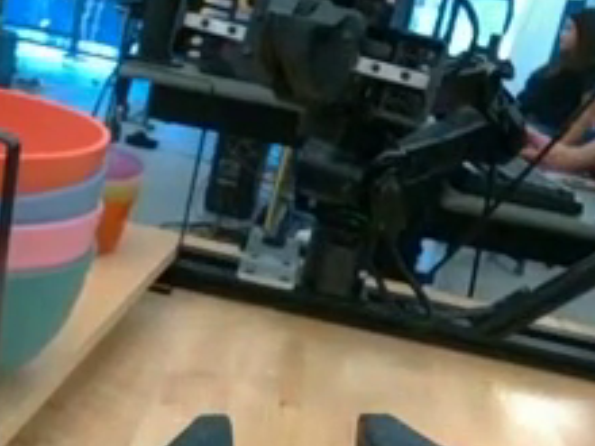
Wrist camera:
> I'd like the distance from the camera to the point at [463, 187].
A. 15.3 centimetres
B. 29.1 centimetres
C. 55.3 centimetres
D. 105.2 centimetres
D
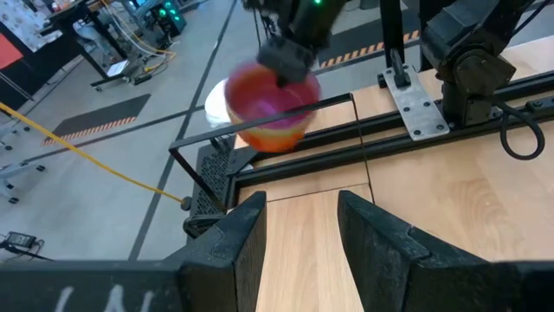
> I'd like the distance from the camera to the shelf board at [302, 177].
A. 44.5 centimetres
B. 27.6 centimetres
A
